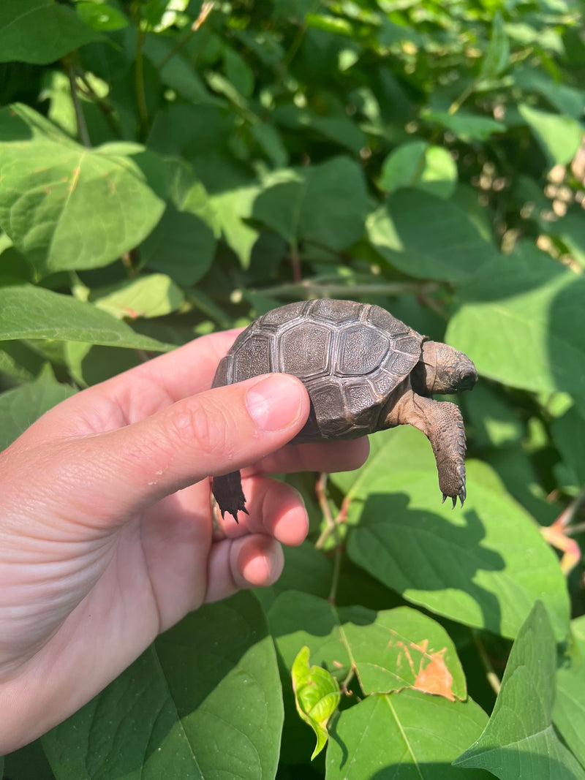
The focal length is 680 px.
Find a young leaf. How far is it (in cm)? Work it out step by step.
Location: (370, 644)
Edges: (268, 615), (462, 672)
Size in pixels = sqrt((462 - 268)^2 + (672 - 615)^2) = 202 px
True size ≈ 6.3 cm
Distance = focal length * true size / size in pixels = 680 * 6.3 / 202 = 21.2 cm
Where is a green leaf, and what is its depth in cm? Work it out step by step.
Location: (448, 539)
Edges: (331, 476), (568, 623)
Size in pixels = sqrt((568 - 331)^2 + (623 - 476)^2) = 279 px
True size ≈ 9.5 cm
Distance = focal length * true size / size in pixels = 680 * 9.5 / 279 = 23.2 cm
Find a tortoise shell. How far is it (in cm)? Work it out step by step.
Location: (328, 361)
Edges: (232, 347), (409, 372)
Size in pixels = sqrt((409 - 232)^2 + (372 - 347)^2) = 179 px
True size ≈ 5.3 cm
Distance = focal length * true size / size in pixels = 680 * 5.3 / 179 = 20.1 cm
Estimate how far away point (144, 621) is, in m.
0.204
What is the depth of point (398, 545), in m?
0.230
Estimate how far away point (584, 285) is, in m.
0.270
